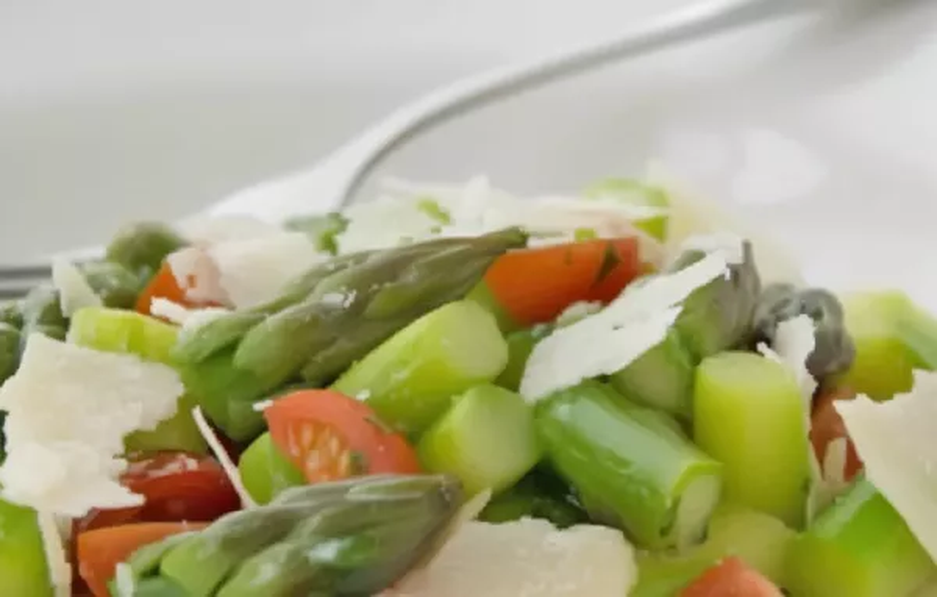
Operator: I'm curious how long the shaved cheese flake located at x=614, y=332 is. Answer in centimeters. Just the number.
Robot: 3.1
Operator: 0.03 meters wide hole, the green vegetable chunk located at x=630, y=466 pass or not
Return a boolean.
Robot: True
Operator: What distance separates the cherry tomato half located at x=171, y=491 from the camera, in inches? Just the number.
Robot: 10.9
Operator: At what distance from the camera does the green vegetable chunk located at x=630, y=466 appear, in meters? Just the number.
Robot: 0.271
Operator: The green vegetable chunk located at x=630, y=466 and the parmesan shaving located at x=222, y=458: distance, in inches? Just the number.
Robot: 2.0
